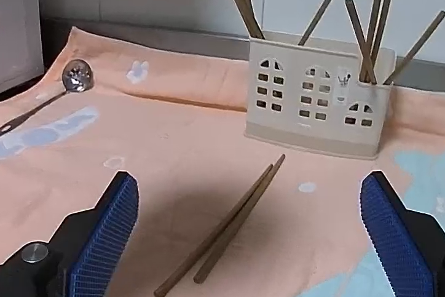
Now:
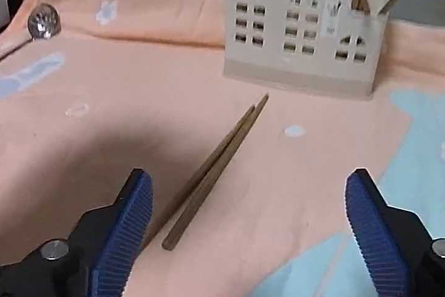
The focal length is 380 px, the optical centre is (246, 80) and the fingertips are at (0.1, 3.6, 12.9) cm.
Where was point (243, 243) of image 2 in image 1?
[261, 279]
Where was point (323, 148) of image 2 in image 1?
[332, 202]
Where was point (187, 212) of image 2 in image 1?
[214, 253]
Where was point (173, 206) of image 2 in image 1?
[202, 248]
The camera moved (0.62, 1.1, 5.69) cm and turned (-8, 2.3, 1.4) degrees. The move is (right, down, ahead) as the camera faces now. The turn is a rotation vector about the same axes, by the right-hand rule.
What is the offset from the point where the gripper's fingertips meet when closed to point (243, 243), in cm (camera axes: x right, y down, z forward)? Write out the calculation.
Match in image 1: (261, 279)
Lens distortion: too large to triangulate
Depth ≈ 24.9 cm
Right of the camera ≈ -0.2 cm
Down from the camera ≈ 11.5 cm
Offset = (right, down, depth) − fingertips = (-0.2, 11.5, 24.9) − (0.1, 3.6, 12.9) = (-0.3, 7.9, 12.0) cm
Would the fingertips close on that exact spot? no
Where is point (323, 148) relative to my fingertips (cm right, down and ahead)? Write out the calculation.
Match in image 1: (332, 202)
Lens distortion: small
Corrected for the turn = (332, 202) rotated by (8, -2.3, -1.4) degrees = (316, 143)
Shift in x = 316 − 323 = -7 px, too small to triangulate
Depth ≈ 35.7 cm
Right of the camera ≈ 7.5 cm
Down from the camera ≈ 6.6 cm
Offset = (right, down, depth) − fingertips = (7.5, 6.6, 35.7) − (0.1, 3.6, 12.9) = (7.4, 3.0, 22.8) cm
Would the fingertips close on that exact spot? no
